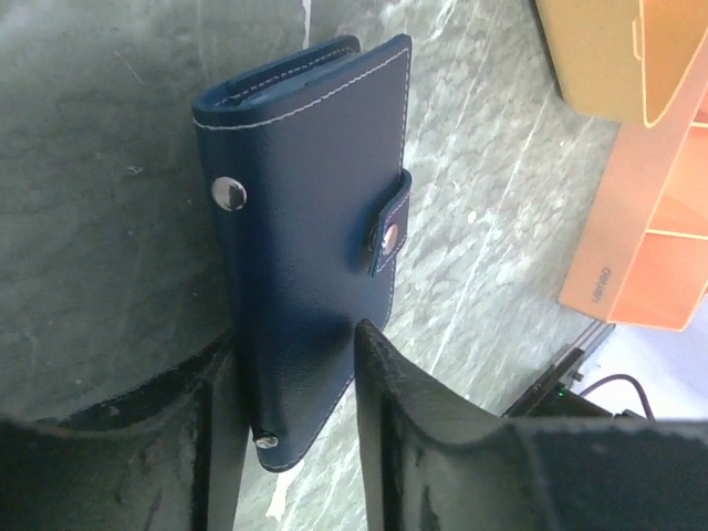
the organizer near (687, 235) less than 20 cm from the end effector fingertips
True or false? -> false
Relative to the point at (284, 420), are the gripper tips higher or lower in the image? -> In the image, the gripper tips appear higher than the point at (284, 420).
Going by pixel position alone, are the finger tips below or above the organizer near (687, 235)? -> The finger tips appear below the organizer near (687, 235) in the shot.
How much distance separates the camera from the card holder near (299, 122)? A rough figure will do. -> It's roughly 9 cm from the lens.
